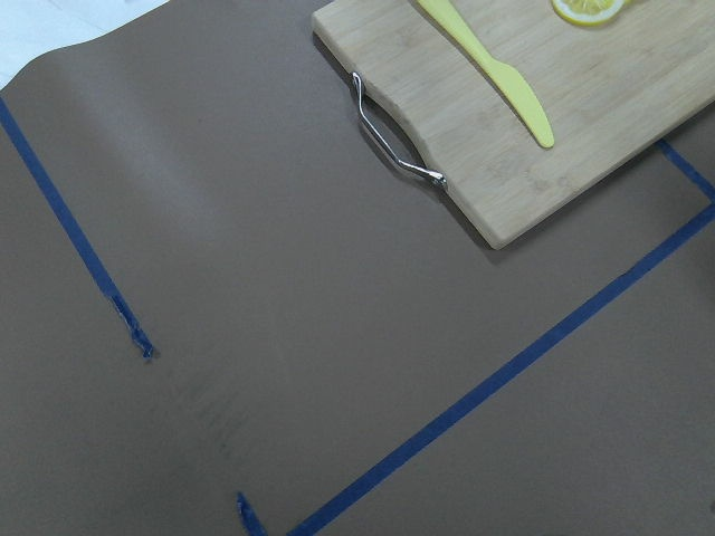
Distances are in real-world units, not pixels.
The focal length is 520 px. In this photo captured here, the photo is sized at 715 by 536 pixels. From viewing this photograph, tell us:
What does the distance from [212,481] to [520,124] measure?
324 millimetres

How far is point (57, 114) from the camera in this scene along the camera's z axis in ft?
1.297

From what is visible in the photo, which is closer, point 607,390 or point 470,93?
point 607,390

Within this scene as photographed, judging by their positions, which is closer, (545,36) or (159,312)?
(159,312)

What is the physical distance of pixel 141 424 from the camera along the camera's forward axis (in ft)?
1.084

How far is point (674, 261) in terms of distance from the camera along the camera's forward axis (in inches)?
14.49

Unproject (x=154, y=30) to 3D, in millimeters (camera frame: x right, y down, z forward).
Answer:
(-165, -195, 421)

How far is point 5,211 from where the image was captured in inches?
14.62

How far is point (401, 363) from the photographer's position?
0.344 metres

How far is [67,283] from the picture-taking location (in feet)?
1.170

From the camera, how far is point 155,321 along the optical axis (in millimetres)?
350

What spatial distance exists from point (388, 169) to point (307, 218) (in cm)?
7.1

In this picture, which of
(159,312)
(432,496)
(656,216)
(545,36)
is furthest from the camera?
(545,36)

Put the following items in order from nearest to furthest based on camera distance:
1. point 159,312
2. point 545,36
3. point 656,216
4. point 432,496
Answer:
point 432,496 → point 159,312 → point 656,216 → point 545,36

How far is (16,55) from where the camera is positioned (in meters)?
0.413

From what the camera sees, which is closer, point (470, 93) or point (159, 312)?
point (159, 312)

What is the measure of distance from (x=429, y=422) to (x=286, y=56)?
0.299 metres

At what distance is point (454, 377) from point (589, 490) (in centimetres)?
10.6

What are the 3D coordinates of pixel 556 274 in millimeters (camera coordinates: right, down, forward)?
(139, 2, 364)

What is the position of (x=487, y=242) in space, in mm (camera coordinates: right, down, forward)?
(91, -20, 367)

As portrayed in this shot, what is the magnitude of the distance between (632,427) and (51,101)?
478mm

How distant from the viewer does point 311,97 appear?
40.4 cm

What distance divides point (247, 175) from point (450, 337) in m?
0.187
